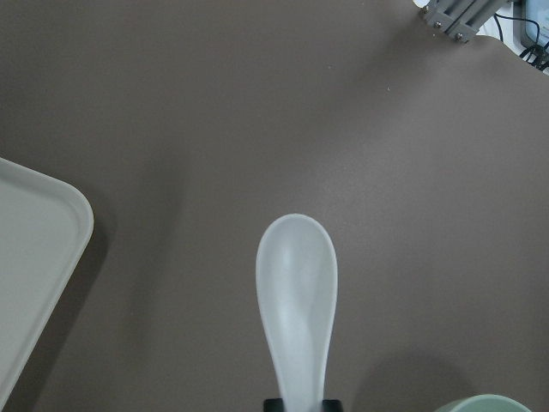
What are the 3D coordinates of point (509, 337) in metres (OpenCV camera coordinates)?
(0.225, 0.124, 0.381)

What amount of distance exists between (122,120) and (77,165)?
5.3 centimetres

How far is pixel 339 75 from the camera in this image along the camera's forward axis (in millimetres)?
431

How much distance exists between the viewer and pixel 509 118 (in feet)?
1.625

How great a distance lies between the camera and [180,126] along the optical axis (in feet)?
1.150

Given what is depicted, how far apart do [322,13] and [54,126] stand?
31.1 centimetres

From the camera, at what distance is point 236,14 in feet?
1.363

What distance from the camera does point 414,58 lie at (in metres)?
0.479

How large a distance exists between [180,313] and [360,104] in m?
0.280

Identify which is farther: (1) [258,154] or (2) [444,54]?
(2) [444,54]

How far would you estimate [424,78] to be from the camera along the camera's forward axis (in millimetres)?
471

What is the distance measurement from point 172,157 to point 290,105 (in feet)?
0.430

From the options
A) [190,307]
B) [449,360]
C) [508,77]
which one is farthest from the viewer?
[508,77]

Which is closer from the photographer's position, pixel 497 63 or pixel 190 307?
pixel 190 307

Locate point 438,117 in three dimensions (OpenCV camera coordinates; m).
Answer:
(0.187, -0.104, 0.456)

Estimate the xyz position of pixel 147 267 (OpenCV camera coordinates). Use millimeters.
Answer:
(-96, 44, 301)

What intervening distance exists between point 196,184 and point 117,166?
64 mm

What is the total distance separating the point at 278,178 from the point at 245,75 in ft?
0.370

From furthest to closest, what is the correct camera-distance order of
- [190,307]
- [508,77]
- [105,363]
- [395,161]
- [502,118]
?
[508,77] > [502,118] > [395,161] > [190,307] > [105,363]

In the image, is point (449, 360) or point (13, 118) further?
point (449, 360)

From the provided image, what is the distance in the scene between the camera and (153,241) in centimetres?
30.9

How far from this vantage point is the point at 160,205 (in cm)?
32.0

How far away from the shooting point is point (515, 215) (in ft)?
1.444
